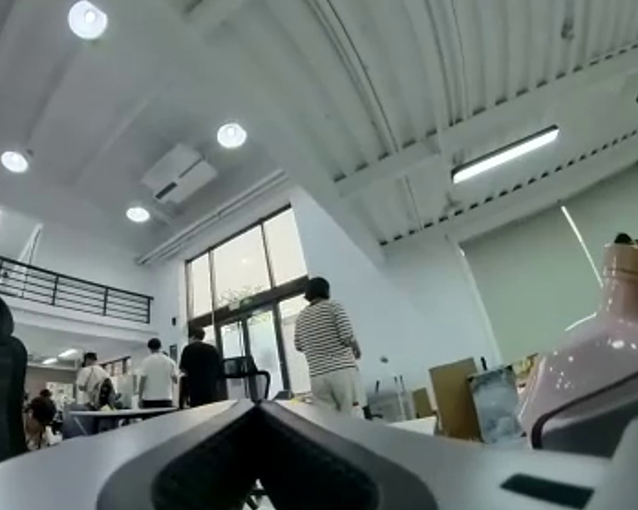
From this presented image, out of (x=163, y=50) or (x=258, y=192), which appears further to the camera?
(x=258, y=192)

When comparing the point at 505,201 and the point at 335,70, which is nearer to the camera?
the point at 335,70

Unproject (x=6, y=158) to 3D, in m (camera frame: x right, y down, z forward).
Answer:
(-5.252, -1.828, 2.752)

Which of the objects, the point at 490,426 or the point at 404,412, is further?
the point at 404,412

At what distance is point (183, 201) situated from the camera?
5805mm

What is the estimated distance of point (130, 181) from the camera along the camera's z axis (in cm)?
499.0

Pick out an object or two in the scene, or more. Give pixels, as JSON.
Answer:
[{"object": "bottle", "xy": [602, 331]}]

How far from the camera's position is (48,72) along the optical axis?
103.80 inches

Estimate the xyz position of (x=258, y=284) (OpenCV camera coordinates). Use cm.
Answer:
(-121.3, 59.7, 548.3)

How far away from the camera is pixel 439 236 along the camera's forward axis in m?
4.143

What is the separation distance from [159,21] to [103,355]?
672.5 centimetres

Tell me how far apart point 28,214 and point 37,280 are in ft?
4.699

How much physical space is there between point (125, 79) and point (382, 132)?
420.8 cm

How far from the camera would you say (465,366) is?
129.85 inches

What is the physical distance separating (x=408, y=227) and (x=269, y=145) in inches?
106.86

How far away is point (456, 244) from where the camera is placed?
4.031 m

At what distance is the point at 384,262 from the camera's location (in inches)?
169.60

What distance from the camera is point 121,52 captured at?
2993 millimetres
